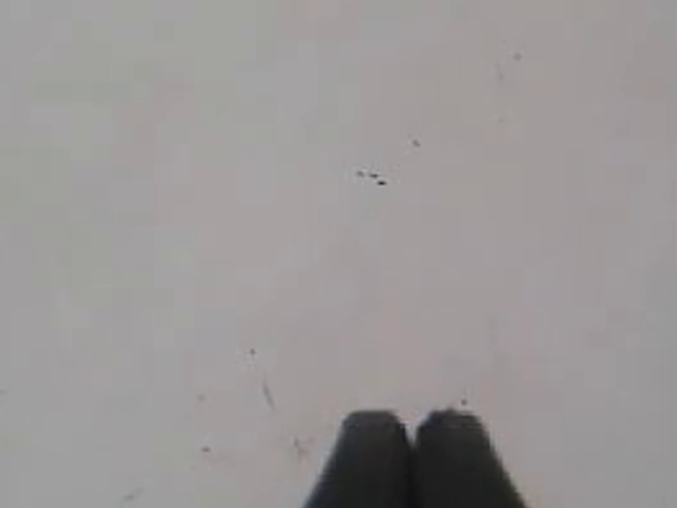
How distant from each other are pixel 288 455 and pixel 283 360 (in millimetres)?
24

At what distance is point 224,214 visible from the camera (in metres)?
0.304

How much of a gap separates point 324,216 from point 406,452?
0.640 ft

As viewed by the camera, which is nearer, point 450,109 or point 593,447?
point 593,447

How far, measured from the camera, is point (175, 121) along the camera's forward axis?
32.6 centimetres

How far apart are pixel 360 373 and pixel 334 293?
2.3 cm

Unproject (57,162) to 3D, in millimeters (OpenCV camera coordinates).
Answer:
(-71, -23, 321)

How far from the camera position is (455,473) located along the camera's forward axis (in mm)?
102

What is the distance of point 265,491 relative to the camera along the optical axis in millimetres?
253

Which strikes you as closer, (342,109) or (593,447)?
(593,447)

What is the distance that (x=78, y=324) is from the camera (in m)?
0.287

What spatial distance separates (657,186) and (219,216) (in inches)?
4.11

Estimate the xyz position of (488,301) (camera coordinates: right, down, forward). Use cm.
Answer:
(3.3, 1.0, 27.8)

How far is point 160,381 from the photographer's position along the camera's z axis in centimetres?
27.4

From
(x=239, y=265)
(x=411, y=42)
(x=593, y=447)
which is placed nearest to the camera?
(x=593, y=447)

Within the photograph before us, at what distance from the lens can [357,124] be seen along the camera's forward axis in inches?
12.54

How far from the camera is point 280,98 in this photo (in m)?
0.328

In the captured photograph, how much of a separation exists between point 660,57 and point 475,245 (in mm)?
79

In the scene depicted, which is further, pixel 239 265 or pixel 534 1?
pixel 534 1

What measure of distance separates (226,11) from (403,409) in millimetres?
142

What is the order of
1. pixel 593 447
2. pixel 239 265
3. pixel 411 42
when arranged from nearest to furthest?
pixel 593 447 < pixel 239 265 < pixel 411 42

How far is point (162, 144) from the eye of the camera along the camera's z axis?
32.1 cm

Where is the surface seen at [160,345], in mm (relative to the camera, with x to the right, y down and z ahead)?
(-39, 20, 280)
